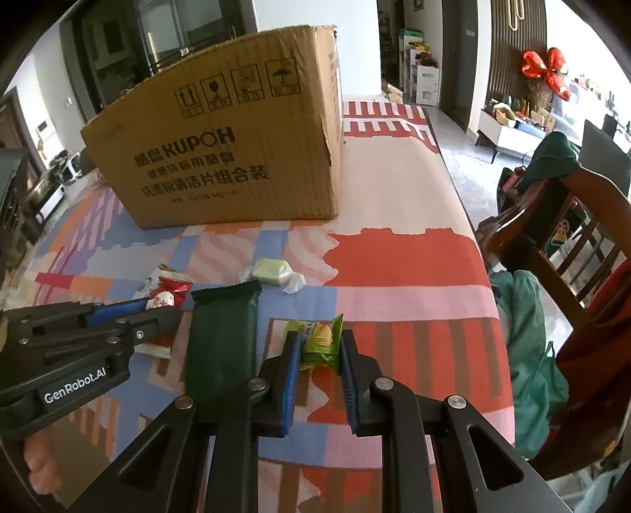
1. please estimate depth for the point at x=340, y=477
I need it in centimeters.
Roughly 9.1 centimeters.
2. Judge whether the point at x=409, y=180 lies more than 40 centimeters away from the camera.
Nope.
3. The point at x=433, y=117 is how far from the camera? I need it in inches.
Roughly 86.8 inches.
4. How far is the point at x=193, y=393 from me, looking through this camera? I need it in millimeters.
Roughly 118 millimeters.
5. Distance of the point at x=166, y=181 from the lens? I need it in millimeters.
Roughly 169 millimeters.
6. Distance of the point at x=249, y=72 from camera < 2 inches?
Nope.
